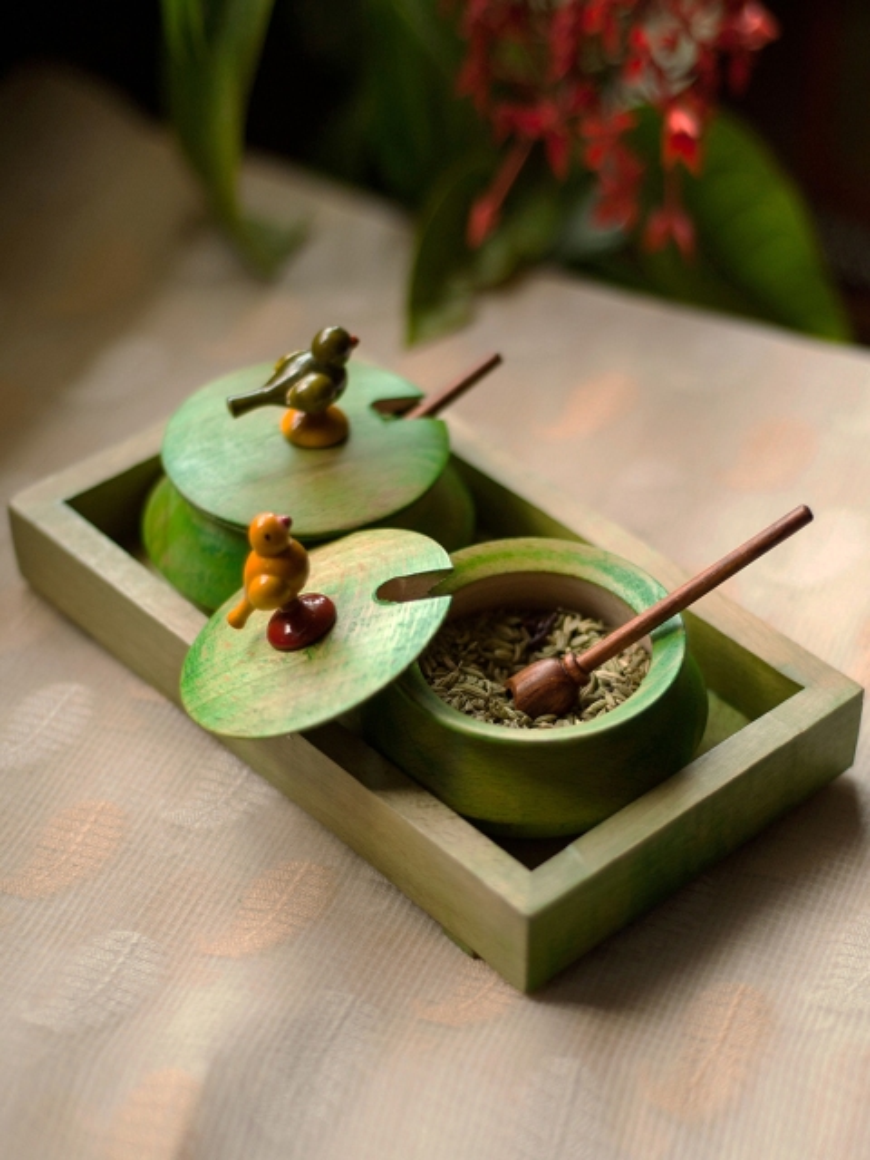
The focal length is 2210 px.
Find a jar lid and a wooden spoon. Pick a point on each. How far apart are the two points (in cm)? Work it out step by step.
Jar lid: pixel (303, 473), depth ≈ 58.4 cm
Wooden spoon: pixel (575, 671), depth ≈ 53.8 cm
Gap in the image plane ≈ 8.5 cm
Depth gap = 58.4 − 53.8 = 4.6 cm
Distance = √(gap in the image plane² + depth gap²) = √(8.5² + 4.6²) = 9.7 cm
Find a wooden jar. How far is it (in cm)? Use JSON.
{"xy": [546, 756], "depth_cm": 52.3}
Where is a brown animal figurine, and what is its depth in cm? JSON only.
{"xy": [281, 586], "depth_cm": 52.1}
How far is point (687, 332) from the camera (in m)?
0.76
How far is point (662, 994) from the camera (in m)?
0.53
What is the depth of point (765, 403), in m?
0.73
